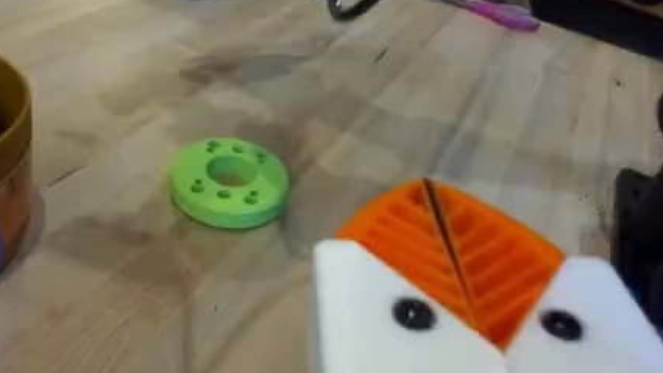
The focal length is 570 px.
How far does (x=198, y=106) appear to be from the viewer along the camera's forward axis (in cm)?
51.0

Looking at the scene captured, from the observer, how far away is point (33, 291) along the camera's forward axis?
31.8cm

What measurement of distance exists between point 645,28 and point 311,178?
1584 millimetres

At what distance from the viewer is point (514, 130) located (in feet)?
1.998

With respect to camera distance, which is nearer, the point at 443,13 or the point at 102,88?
the point at 102,88

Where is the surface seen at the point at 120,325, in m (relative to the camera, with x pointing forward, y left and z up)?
(0.316, 0.120, -0.079)

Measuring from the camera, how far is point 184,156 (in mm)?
418

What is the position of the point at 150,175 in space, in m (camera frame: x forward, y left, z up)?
(0.422, 0.137, 0.008)

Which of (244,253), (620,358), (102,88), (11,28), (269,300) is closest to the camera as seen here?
(620,358)

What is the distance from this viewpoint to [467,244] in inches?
5.74

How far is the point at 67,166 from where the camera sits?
1.339ft

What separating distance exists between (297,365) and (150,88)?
1.016 feet

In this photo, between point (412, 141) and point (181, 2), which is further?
point (181, 2)

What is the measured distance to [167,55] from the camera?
570mm

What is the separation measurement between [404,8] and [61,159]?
569mm

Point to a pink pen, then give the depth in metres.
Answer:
(478, 7), 0.879 metres

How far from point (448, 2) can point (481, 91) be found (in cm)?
29.0

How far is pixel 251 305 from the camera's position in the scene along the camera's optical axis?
0.349m
